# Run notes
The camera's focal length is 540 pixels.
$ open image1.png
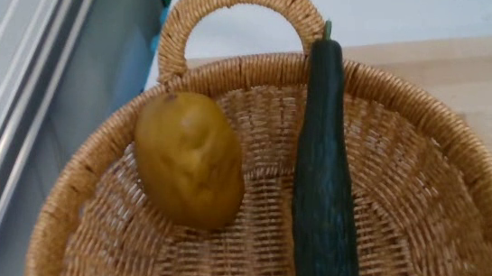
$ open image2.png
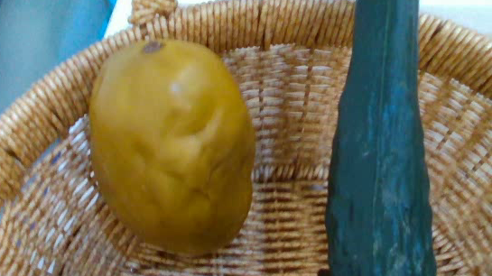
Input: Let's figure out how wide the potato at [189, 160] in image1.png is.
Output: 63 millimetres
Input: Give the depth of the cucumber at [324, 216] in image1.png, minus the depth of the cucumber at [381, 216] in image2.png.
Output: 146 millimetres
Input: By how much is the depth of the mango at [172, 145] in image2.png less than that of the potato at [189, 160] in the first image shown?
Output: 118 millimetres
